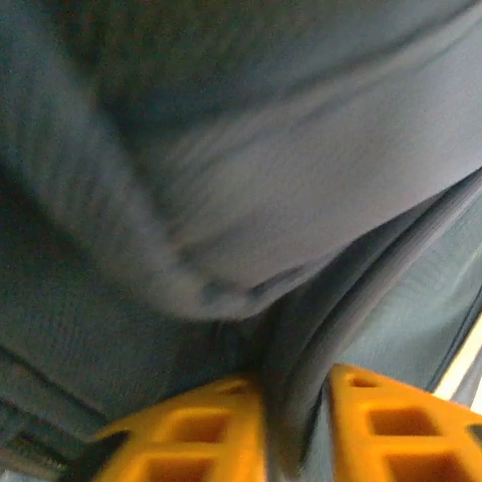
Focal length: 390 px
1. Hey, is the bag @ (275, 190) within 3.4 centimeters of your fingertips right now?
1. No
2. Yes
1
